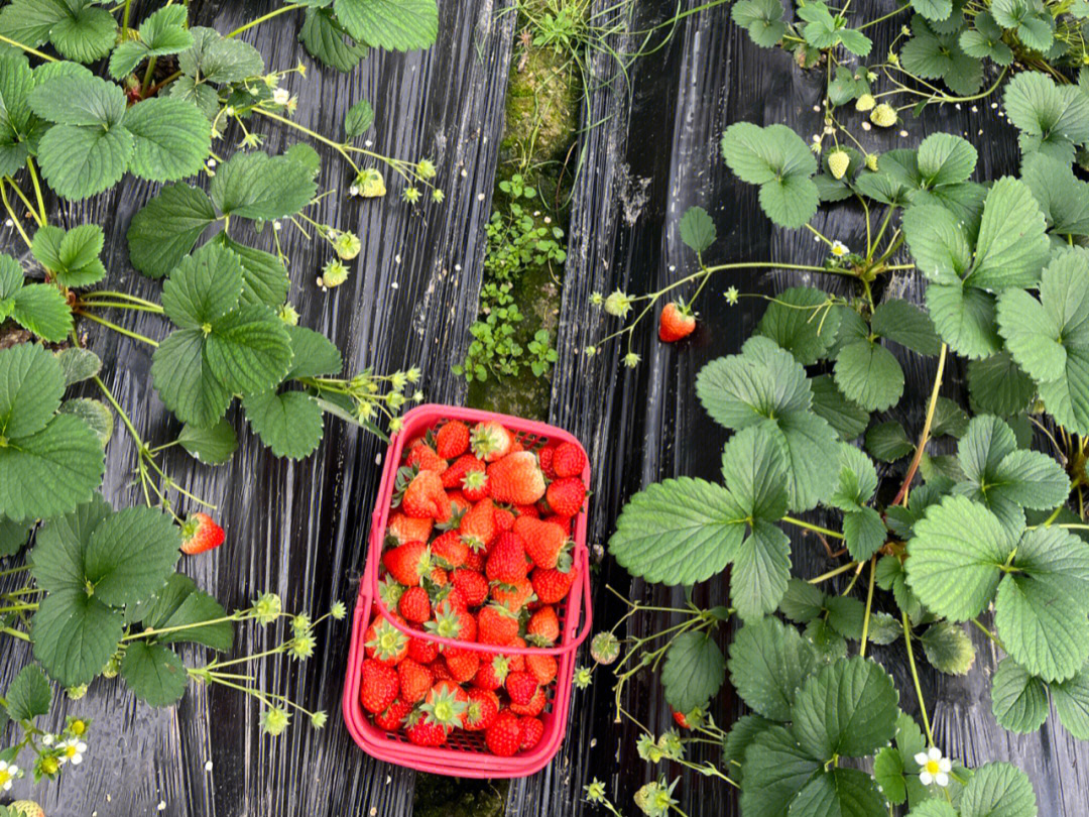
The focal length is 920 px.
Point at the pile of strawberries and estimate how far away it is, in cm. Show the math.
Position in the image: (474, 584)
Endpoints: (441, 744), (500, 424)
Size in the image = sqrt((500 - 441)^2 + (744 - 424)^2) = 325 px
Real size ≈ 24.5 cm
Distance from the camera = focal length * real size / size in the image = 920 * 24.5 / 325 = 69.4 cm
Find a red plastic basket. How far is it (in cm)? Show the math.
Position in the image: (368, 600)
Endpoints: (463, 777), (466, 411)
Size in the image = sqrt((466 - 463)^2 + (777 - 411)^2) = 366 px
Real size ≈ 27.0 cm
Distance from the camera = focal length * real size / size in the image = 920 * 27.0 / 366 = 67.9 cm
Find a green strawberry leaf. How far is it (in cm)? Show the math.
Position in the image: (957, 558)
Endpoints: (947, 616), (968, 499)
Size in the image = sqrt((968 - 947)^2 + (616 - 499)^2) = 119 px
Real size ≈ 6.9 cm
Distance from the camera = focal length * real size / size in the image = 920 * 6.9 / 119 = 53.3 cm
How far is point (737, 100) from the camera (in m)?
0.804
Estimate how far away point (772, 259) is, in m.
0.751
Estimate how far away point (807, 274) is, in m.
0.741
